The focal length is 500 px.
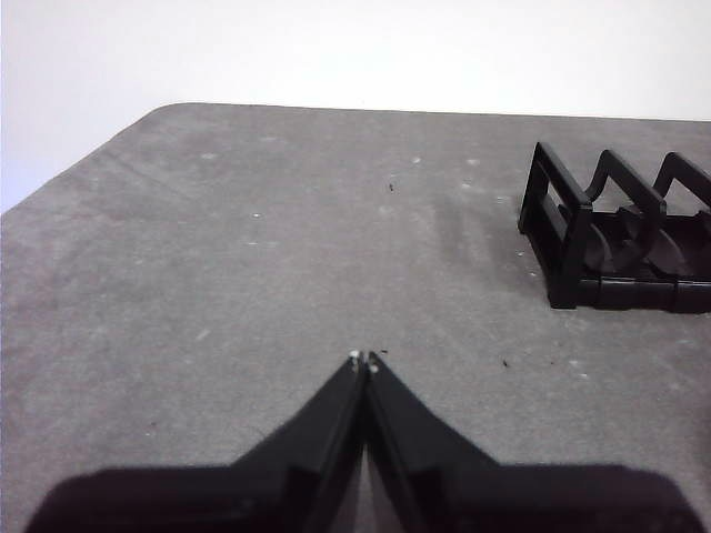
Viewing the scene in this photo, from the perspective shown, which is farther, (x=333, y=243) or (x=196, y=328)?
(x=333, y=243)

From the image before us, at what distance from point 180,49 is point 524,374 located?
0.662 m

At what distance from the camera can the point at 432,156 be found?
59.5 centimetres

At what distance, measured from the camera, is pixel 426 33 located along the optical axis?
2.312 ft

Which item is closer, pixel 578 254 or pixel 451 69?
pixel 578 254

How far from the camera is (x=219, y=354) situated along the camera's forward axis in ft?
0.998

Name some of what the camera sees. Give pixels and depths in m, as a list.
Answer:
- rack [568,239]: 0.334 m

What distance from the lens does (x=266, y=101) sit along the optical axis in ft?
2.472

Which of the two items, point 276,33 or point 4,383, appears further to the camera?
point 276,33

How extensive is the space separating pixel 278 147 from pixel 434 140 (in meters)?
0.197

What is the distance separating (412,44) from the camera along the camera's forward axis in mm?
713

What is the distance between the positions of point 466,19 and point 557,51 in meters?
0.137

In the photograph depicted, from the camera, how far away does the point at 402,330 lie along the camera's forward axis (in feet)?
1.079

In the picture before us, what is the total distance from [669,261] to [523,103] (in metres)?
0.452

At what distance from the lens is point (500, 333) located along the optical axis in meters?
0.329

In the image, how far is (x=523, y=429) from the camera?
0.265 meters

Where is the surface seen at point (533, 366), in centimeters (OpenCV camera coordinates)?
(10.2, 6.0, 30.4)

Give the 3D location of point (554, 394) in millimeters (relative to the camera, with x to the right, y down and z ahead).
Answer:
(108, 72, 285)
